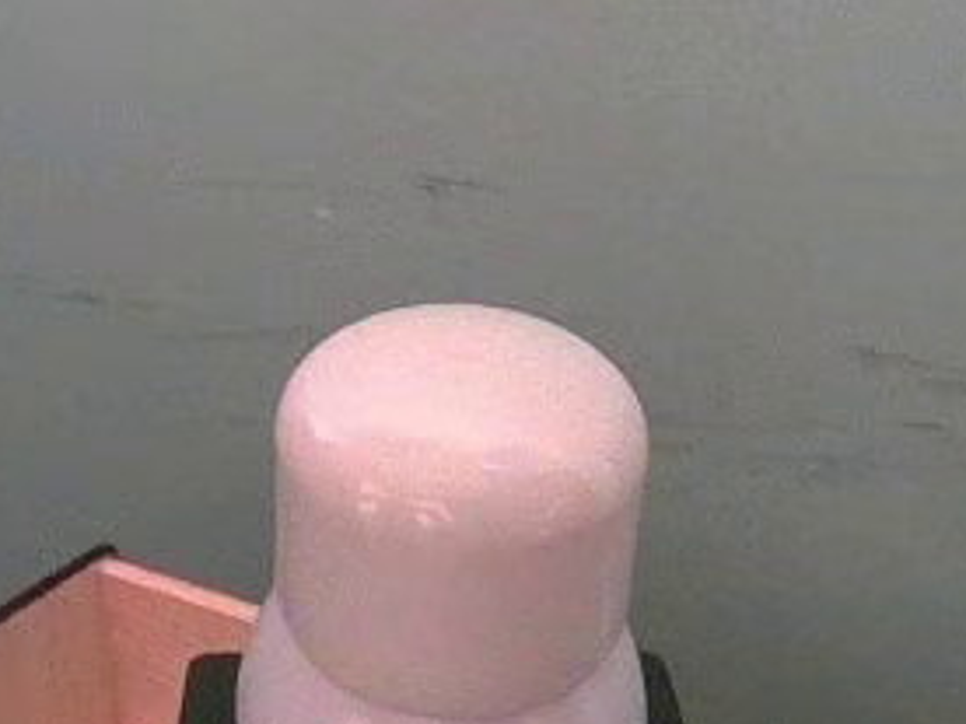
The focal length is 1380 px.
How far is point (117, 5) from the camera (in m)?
0.380
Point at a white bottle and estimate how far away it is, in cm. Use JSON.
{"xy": [435, 680], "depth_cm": 11.7}
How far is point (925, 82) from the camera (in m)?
0.293
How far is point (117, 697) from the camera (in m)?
0.361
